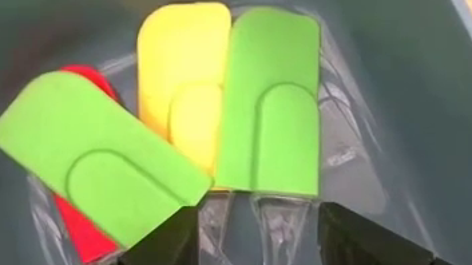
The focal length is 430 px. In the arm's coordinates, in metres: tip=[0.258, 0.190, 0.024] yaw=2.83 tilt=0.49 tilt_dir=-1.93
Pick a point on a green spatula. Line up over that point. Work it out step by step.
Green spatula: pixel (79, 141)
Going straight down, the gripper lands at: (245, 216)
Offset right in the picture: about -0.048 m
Offset up in the picture: about 0.020 m
Picture right, in the arm's axes = (cos(yaw), sin(yaw)) = (cos(2.83), sin(2.83)) = (-0.952, 0.307)
Picture up, in the arm's axes = (-sin(yaw), cos(yaw)) = (-0.307, -0.952)
Move = offset right * picture right + offset up * picture up = -0.048 * (-0.952, 0.307) + 0.020 * (-0.307, -0.952) = (0.040, -0.034) m
Goal = tip + move = (0.258, 0.190) + (0.040, -0.034) = (0.298, 0.156) m
Distance to move = sqrt(0.040^2 + (-0.034)^2) = 0.052 m
Lined up to begin with (within 0.02 m)? 0.052 >= 0.02, so no
